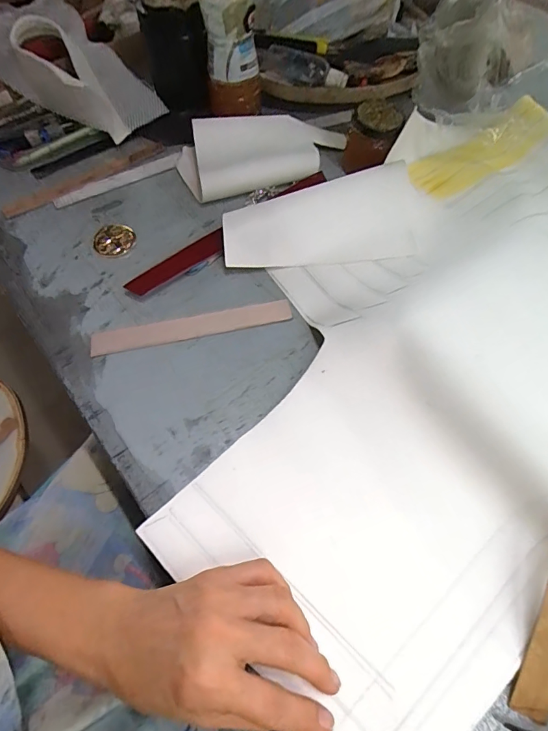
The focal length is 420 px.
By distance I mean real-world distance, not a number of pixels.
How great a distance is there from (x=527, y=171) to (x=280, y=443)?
17.49 inches

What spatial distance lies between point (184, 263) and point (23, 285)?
0.567 feet

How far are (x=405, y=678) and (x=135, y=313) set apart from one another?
36.9cm

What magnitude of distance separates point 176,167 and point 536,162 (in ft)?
1.418

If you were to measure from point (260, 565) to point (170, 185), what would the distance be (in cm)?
43.5

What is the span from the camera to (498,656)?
10.81 inches

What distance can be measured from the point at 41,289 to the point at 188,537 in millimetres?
297

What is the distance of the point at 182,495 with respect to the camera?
333 mm

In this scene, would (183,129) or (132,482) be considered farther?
(183,129)

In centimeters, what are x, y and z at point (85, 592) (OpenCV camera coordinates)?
(-12.5, 15.0, 27.6)

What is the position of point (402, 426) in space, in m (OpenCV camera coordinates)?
(0.105, 0.050, 0.343)

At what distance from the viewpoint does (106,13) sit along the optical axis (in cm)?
62.1

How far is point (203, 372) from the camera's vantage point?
1.258ft

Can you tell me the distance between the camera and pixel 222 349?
0.396 metres

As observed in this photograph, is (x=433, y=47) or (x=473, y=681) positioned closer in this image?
(x=473, y=681)

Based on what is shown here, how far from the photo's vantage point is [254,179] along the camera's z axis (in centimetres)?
48.6

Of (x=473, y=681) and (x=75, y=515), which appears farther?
(x=75, y=515)

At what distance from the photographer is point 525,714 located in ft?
0.867

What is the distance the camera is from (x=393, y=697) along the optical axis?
26.6cm

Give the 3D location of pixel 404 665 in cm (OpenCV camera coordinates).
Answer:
(8.6, 19.8, 27.5)

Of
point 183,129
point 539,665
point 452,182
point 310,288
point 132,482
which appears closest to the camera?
point 539,665

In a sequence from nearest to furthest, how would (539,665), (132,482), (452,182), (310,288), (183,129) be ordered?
(539,665), (132,482), (310,288), (452,182), (183,129)

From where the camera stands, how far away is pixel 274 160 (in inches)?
19.22
